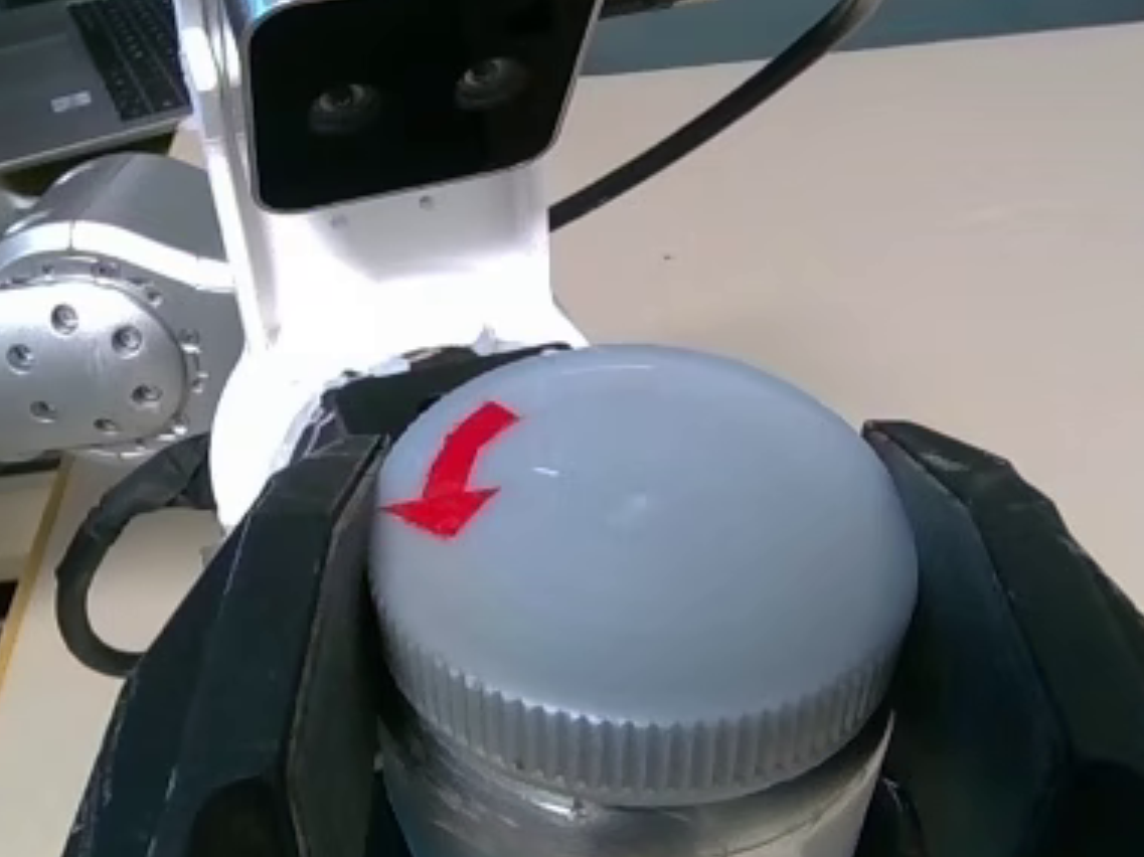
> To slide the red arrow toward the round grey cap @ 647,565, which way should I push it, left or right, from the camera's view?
right
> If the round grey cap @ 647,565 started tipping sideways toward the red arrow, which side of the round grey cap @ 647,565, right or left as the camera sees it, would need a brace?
left
